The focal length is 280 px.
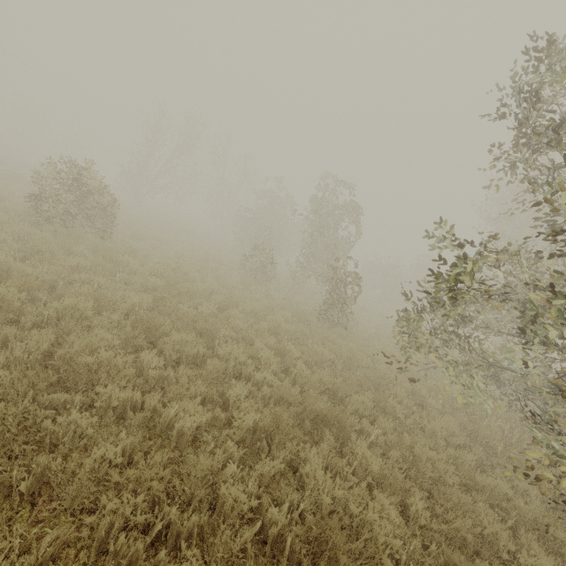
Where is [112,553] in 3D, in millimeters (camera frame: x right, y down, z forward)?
(-1431, 2271, 2379)

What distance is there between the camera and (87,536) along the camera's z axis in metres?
2.59

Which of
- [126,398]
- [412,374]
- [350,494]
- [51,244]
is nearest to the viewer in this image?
[350,494]

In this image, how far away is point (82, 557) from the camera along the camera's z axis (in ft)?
7.88

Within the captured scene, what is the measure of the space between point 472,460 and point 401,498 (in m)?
3.34

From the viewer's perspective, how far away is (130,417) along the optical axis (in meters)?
3.70

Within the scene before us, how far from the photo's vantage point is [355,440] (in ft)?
17.0

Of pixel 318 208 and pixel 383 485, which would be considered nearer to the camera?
pixel 383 485

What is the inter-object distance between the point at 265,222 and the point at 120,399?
2372cm

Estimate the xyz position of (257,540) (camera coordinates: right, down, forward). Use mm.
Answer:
(-277, 2829, 3105)

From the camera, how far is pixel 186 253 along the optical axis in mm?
14094

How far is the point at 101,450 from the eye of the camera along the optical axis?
9.89 ft

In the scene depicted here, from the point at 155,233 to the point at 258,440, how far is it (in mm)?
16304

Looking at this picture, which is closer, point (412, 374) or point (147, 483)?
point (147, 483)

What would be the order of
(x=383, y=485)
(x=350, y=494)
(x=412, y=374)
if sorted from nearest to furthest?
1. (x=350, y=494)
2. (x=383, y=485)
3. (x=412, y=374)

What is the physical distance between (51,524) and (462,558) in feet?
15.3

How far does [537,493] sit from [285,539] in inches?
222

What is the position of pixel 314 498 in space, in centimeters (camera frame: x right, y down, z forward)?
(38, 262, 344)

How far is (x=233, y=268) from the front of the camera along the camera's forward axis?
1712 cm

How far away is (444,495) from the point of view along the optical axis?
172 inches

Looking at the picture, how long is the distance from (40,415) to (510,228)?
83.4ft

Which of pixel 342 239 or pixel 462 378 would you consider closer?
pixel 462 378
